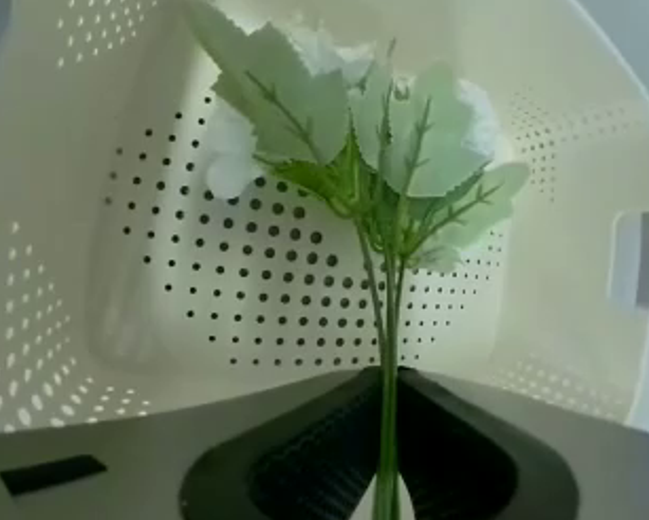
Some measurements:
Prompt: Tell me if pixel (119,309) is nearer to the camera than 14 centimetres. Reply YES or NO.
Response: NO

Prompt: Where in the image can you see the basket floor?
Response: (246,273)

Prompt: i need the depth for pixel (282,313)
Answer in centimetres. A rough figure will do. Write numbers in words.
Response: twenty-one centimetres

